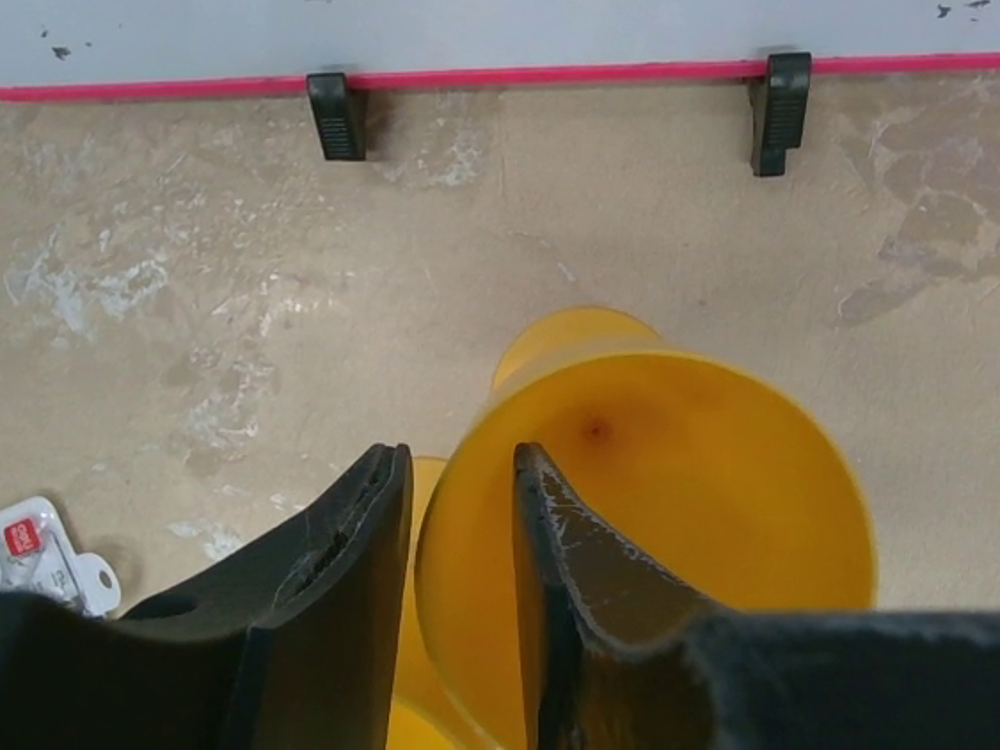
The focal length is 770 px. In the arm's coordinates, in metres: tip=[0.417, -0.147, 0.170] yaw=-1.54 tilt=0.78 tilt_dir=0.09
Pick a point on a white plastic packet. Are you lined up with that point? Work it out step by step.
White plastic packet: at (9, 553)
Spot straight below the gripper: (460, 459)
Offset right in the picture ≈ -0.202 m
Offset up in the picture ≈ -0.078 m
Picture right, in the arm's axes = (cos(yaw), sin(yaw)) = (cos(-1.54), sin(-1.54)) = (0.031, -1.000)
Picture up, in the arm's axes = (-sin(yaw), cos(yaw)) = (1.000, 0.031)
Move = offset right × picture right + offset up × picture up = -0.202 × (0.031, -1.000) + (-0.078) × (1.000, 0.031) = (-0.084, 0.200) m
Target = tip + move = (0.417, -0.147) + (-0.084, 0.200) = (0.333, 0.053) m
Distance to move = √((-0.084)² + 0.200²) = 0.217 m
Lined up (within 0.02 m)? 0.217 ≥ 0.02, so no
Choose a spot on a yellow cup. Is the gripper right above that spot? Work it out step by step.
Yellow cup: at (700, 461)
Spot straight below the gripper: (460, 459)
Offset right in the picture ≈ 0.047 m
Offset up in the picture ≈ 0.000 m
Picture right, in the arm's axes = (cos(yaw), sin(yaw)) = (cos(-1.54), sin(-1.54)) = (0.031, -1.000)
Picture up, in the arm's axes = (-sin(yaw), cos(yaw)) = (1.000, 0.031)
Move = offset right × picture right + offset up × picture up = 0.047 × (0.031, -1.000) + 0.000 × (1.000, 0.031) = (0.001, -0.047) m
Target = tip + move = (0.417, -0.147) + (0.001, -0.047) = (0.418, -0.194) m
Distance to move = √(0.001² + (-0.047)²) = 0.047 m
Lined up (within 0.02 m)? 0.047 ≥ 0.02, so no
